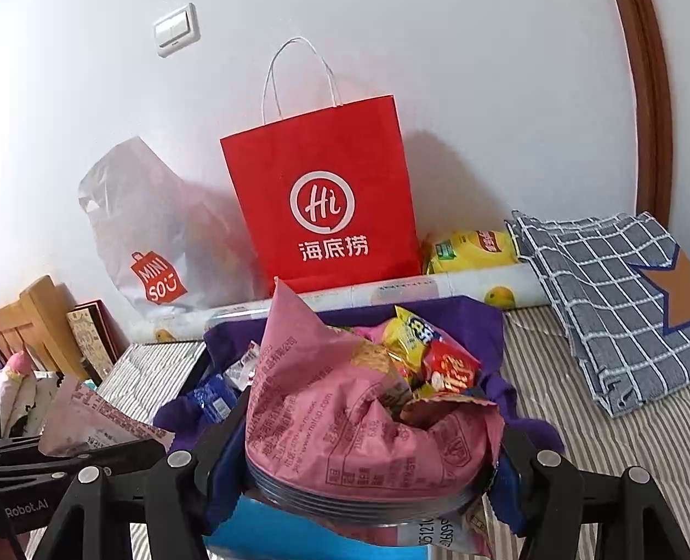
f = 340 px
Prompt: Does the crumpled pink snack bag located at (358, 417) lie farther from the camera than the folded checked cloth located at (621, 302)?
A) Yes
B) No
Response: B)

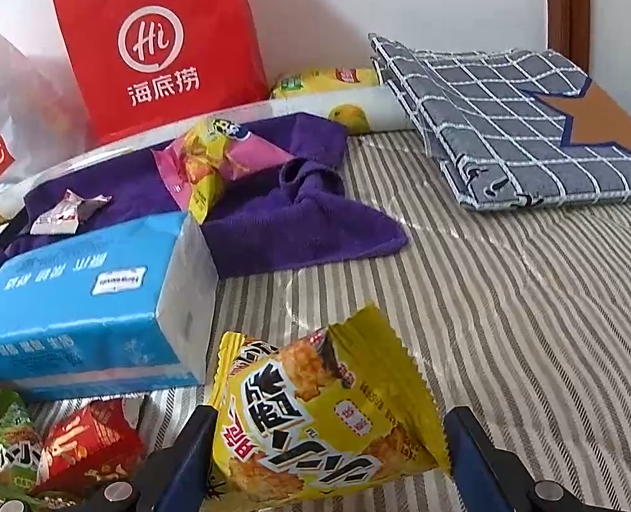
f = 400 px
Prompt: Does the point at (238, 185) lie farther from the camera than the crinkly yellow packet located at (327, 423)?
A) No
B) Yes
Response: B)

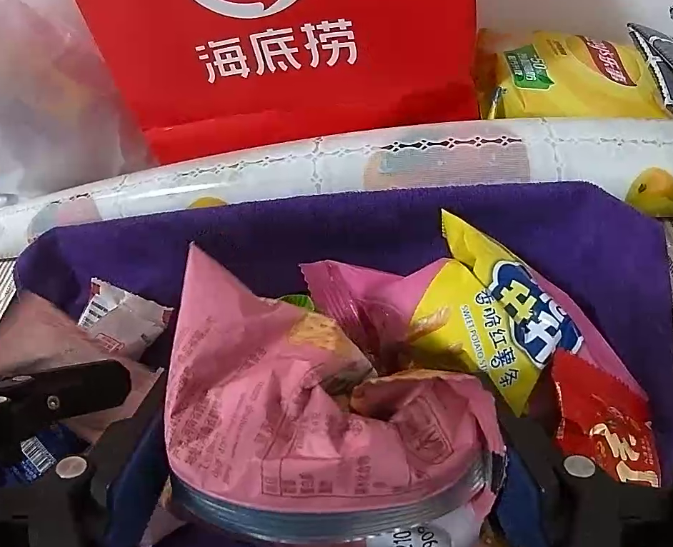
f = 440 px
Prompt: Does the yellow sweet-potato strip bag located at (511, 310) lie farther from the camera than the point at (96, 487)?
A) No
B) Yes
Response: B)

